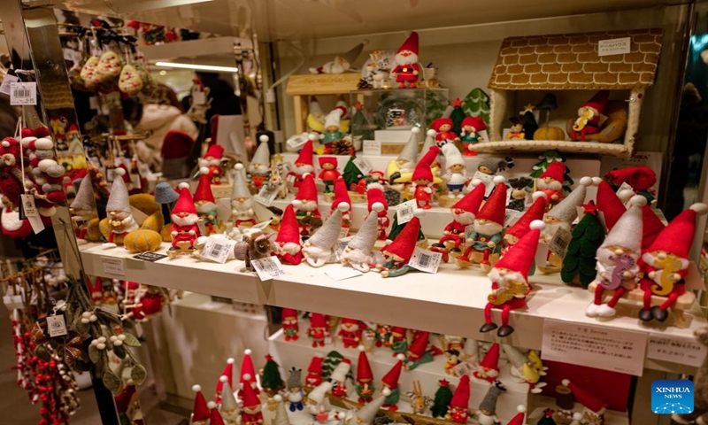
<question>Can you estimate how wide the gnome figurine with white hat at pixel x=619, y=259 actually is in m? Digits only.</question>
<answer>0.048</answer>
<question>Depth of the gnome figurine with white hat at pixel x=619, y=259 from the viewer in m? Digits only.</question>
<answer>0.629</answer>
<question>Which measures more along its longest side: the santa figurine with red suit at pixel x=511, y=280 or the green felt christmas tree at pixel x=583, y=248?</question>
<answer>santa figurine with red suit</answer>
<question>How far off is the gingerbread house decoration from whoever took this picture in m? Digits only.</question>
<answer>0.907</answer>
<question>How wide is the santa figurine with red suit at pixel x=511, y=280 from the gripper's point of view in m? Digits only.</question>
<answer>0.052</answer>
